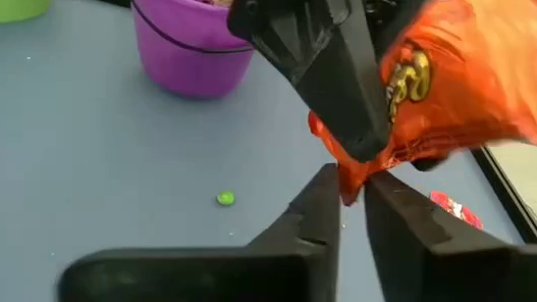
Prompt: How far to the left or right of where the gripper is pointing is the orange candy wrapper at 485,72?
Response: Right by 3.6 cm.

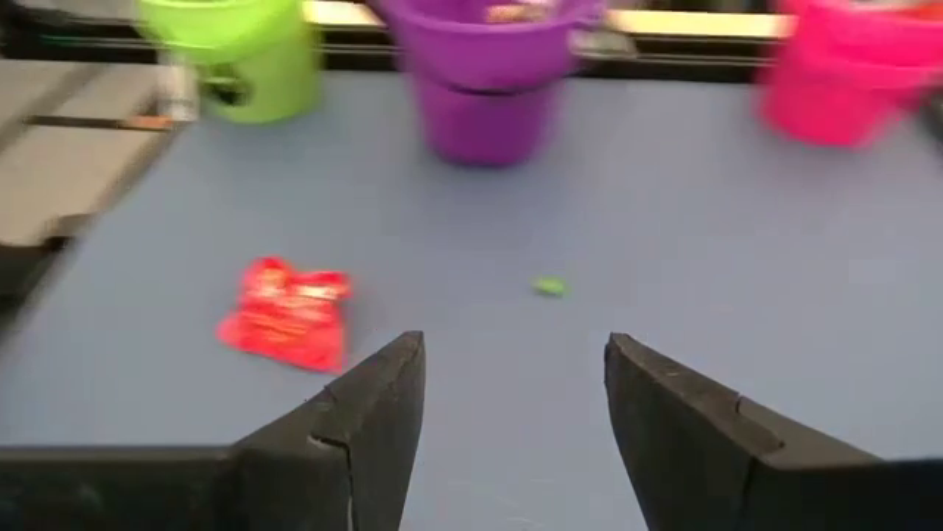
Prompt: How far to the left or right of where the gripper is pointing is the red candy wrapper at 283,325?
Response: Left by 12.7 cm.

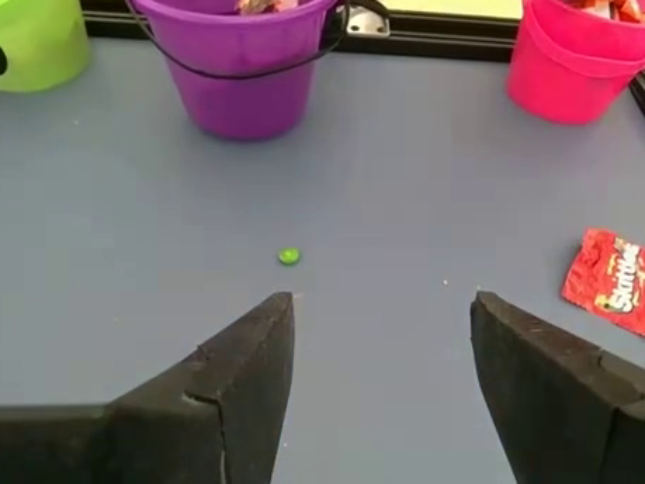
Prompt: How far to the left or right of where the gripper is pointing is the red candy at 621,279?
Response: Right by 20.3 cm.

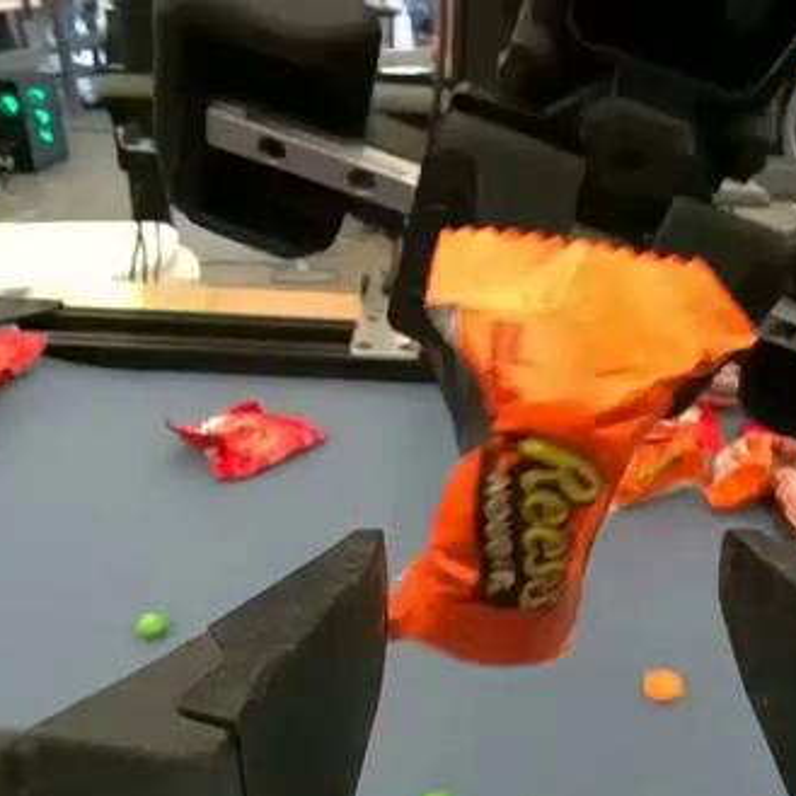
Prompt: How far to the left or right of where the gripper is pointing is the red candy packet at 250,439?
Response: Left by 15.5 cm.

